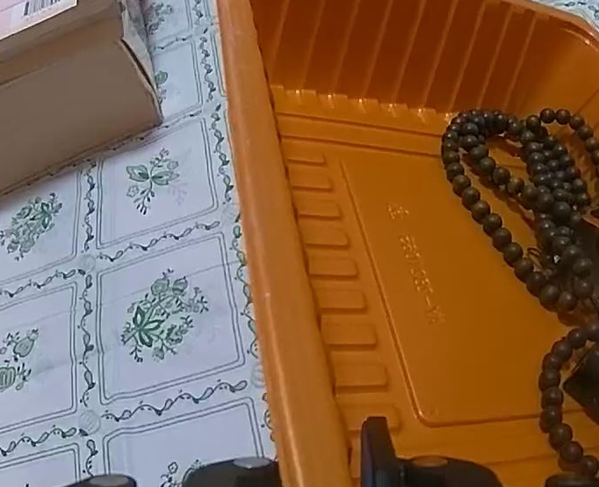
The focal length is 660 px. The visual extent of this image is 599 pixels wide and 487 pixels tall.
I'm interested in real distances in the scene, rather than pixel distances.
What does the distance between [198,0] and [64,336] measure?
29.9cm

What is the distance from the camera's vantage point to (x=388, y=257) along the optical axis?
0.236 meters

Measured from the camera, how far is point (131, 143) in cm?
41.4

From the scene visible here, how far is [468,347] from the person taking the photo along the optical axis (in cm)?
21.8

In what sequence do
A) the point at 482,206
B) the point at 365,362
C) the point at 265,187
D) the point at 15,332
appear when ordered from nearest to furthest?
the point at 265,187
the point at 365,362
the point at 482,206
the point at 15,332

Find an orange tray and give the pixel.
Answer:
(328, 279)

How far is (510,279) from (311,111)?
0.367 feet

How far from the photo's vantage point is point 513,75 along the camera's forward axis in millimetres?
310

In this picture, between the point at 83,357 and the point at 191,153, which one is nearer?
the point at 83,357

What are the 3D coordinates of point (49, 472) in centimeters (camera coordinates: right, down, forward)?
(-12.0, 10.6, 28.3)

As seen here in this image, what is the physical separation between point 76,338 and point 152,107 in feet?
0.520

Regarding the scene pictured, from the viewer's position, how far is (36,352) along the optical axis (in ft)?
1.083

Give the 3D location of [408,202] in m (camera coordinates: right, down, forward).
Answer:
(0.043, -0.017, 0.261)

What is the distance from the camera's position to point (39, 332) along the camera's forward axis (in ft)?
1.107

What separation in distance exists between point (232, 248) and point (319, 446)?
23.4cm

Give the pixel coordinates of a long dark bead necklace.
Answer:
(523, 194)

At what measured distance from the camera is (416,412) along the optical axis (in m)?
0.194

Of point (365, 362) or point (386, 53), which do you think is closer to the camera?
point (365, 362)

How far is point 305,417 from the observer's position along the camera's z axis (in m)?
0.115
